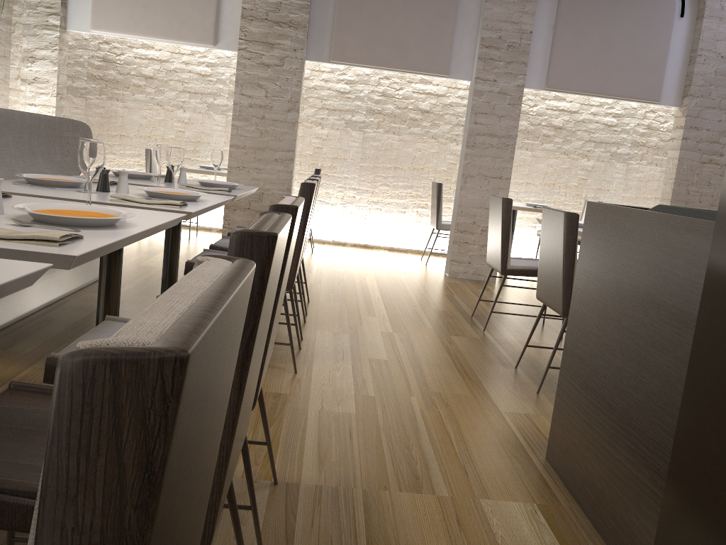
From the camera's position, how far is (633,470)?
1742mm

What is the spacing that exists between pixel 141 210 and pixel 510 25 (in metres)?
4.72

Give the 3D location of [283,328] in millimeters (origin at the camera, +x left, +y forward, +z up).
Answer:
(470, 3736, -488)

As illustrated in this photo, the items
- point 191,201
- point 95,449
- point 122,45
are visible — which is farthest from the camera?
point 122,45

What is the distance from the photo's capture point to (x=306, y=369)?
3063 mm

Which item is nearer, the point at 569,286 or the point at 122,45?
the point at 569,286

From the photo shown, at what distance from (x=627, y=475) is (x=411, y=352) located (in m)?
1.84

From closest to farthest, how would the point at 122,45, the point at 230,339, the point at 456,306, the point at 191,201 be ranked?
the point at 230,339 → the point at 191,201 → the point at 456,306 → the point at 122,45

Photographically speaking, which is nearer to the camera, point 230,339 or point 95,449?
point 95,449

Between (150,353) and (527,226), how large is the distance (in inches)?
303

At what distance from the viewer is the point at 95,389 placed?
0.35m

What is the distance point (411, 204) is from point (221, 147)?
2.37 metres

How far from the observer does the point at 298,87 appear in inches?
234

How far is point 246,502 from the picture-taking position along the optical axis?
1.85 meters

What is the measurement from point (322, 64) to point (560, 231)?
498 cm

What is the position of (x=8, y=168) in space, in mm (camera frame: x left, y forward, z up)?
(2199, 3892, 480)

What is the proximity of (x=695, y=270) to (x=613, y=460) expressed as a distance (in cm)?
65

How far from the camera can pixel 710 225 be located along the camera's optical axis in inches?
59.7

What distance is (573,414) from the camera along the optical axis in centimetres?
217

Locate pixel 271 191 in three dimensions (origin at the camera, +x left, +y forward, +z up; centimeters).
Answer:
(88, 607, 52)

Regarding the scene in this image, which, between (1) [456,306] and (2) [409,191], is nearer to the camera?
(1) [456,306]

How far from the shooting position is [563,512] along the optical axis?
6.57ft

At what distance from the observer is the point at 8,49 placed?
5.45 m
